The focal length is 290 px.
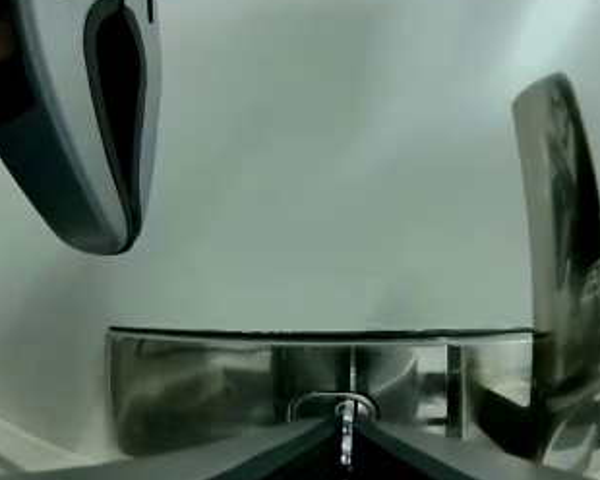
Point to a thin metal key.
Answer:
(347,438)

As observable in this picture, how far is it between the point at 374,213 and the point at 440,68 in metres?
0.108

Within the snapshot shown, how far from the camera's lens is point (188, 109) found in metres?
0.185

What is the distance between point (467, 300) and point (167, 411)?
6.45 inches

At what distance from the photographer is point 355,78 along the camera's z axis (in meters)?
0.168

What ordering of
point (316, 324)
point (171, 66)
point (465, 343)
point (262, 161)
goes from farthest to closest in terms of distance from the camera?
point (171, 66) → point (262, 161) → point (316, 324) → point (465, 343)

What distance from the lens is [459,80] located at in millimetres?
156

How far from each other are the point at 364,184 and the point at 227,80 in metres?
0.116

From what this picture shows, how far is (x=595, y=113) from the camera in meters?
0.133

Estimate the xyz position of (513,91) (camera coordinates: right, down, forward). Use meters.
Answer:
(0.130, -0.101, 0.148)

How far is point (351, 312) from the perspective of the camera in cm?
13.8

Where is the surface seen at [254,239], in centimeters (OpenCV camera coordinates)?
(-2.4, -0.1, 15.7)

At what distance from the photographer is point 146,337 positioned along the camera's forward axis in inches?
5.85

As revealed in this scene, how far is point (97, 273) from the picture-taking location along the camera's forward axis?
0.557 feet

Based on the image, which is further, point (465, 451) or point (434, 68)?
point (434, 68)

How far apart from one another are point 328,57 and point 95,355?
0.757 ft

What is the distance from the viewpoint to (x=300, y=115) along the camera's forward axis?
16.9 cm

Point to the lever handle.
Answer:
(566, 252)

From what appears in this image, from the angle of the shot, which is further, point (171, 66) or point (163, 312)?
point (171, 66)

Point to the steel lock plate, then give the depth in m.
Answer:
(194, 380), 0.135 m
